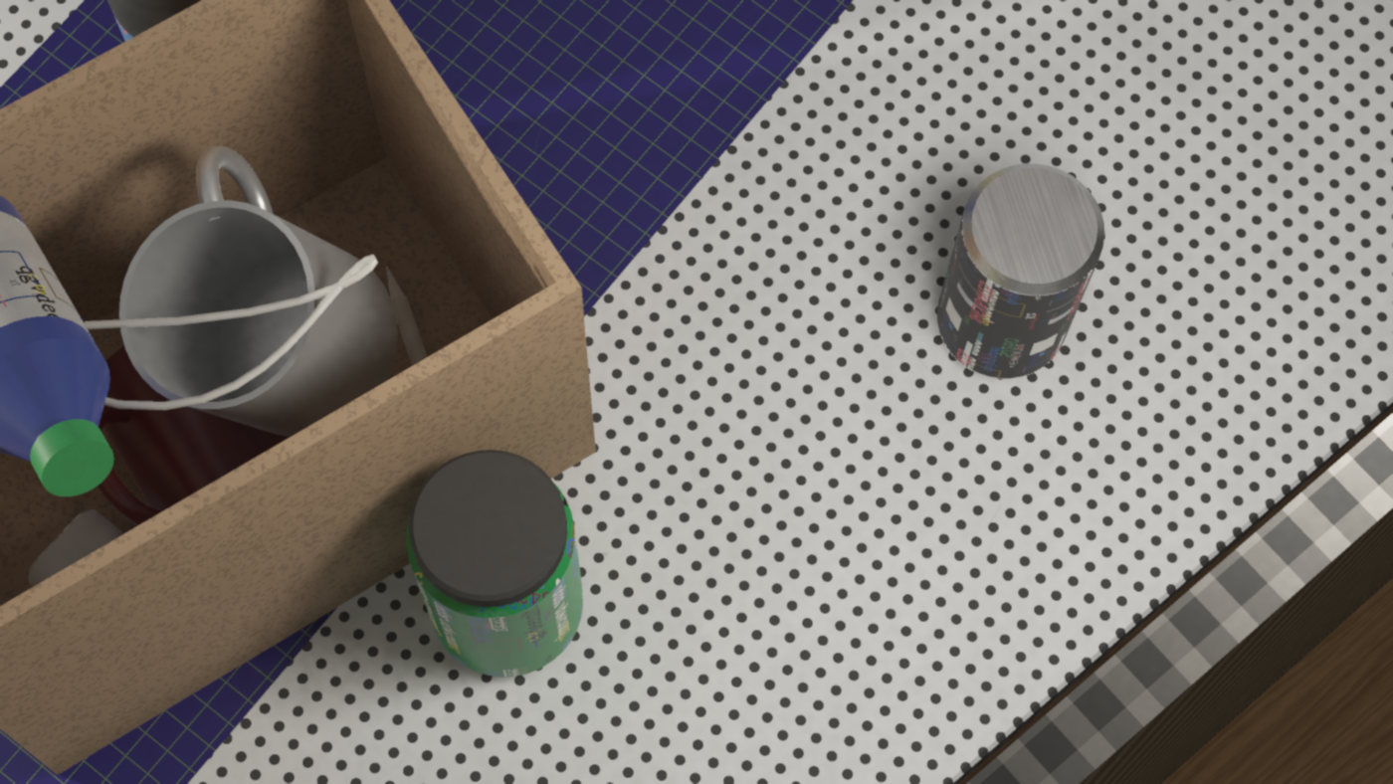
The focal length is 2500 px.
> From this vantage point, how far off is the jar?
Around 107.3cm.
> Would you mind estimating how wide the can is?
Around 6.3cm.
> Can the hand, opened 10cm, get around the jar? Reply YES or NO.
YES.
> Checking: how far is the mug near 248,273 from my camera right now?
Around 116.1cm.
